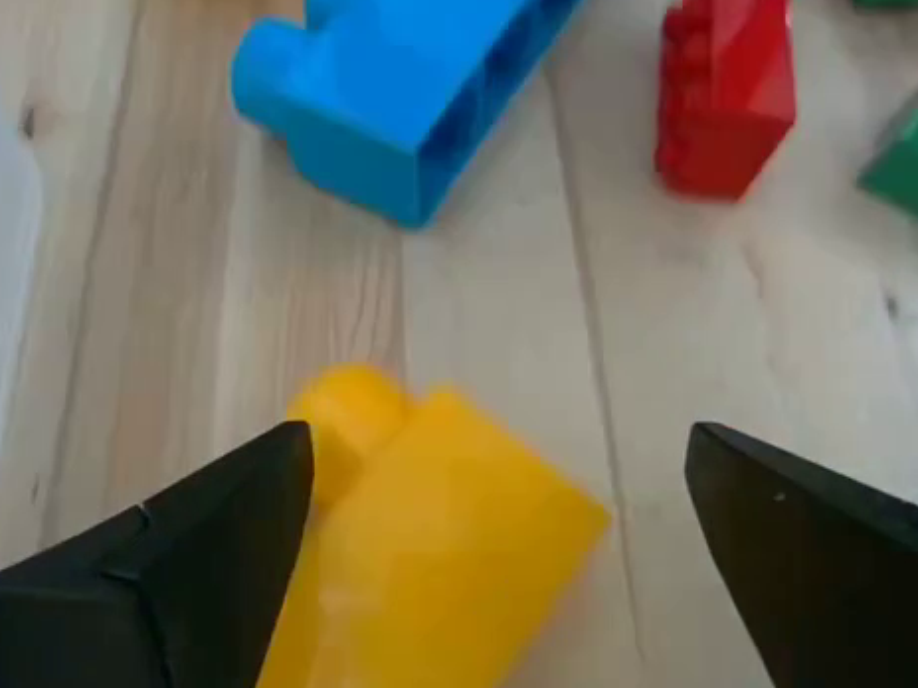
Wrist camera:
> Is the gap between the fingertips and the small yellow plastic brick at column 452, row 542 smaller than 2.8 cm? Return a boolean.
true
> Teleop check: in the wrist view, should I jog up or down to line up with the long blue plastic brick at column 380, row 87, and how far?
Just 6 cm up.
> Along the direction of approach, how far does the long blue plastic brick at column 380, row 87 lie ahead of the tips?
6 cm along the approach axis.
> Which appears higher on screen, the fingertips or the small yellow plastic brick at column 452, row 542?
The fingertips are higher in the shot.
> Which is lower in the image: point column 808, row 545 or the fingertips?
Point column 808, row 545 is lower in the image.
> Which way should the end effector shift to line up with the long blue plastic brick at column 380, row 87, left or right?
The long blue plastic brick at column 380, row 87? left.
